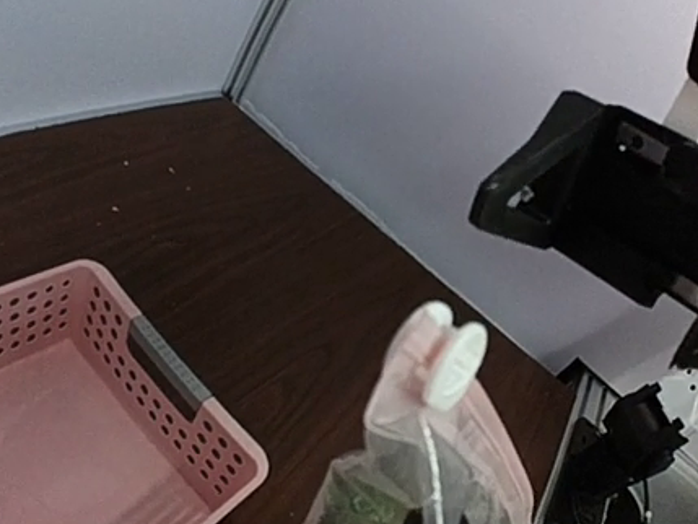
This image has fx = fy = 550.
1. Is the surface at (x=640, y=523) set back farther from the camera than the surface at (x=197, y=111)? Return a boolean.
false
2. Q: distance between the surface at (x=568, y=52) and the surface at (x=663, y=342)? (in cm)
about 42 centimetres
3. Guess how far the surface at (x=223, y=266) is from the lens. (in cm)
about 58 centimetres
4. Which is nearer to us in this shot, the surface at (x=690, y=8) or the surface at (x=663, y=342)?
the surface at (x=690, y=8)
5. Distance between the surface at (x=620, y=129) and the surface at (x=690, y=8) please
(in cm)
about 51 centimetres
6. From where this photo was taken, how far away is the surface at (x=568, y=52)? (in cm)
about 62 centimetres
